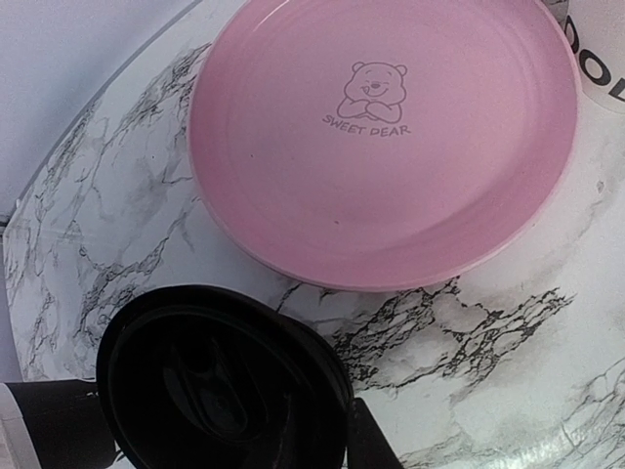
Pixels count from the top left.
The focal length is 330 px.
distance from camera to pixel [569, 444] in metres? Tell me briefly. Answer: Looks like 0.107 m.
Give me the depth of pixel [381, 157]. Report lengths in metres. Tell me briefly. Answer: It's about 0.151 m away.
Is distance camera to pixel [442, 390] smaller than 0.08 m? Write 1 for yes and 0 for no. Answer: 0
What's the camera-distance offset of pixel [302, 233] beyond pixel [507, 286] in metres? Tell me briefly. Answer: About 0.027 m further away.
Looking at this photo, is pixel [85, 74] farther from the camera than pixel [437, 120]? Write 1 for yes and 0 for no. Answer: 1
Can you measure pixel [507, 286] to pixel [381, 157] in metres? Tell me briefly. Answer: About 0.084 m.
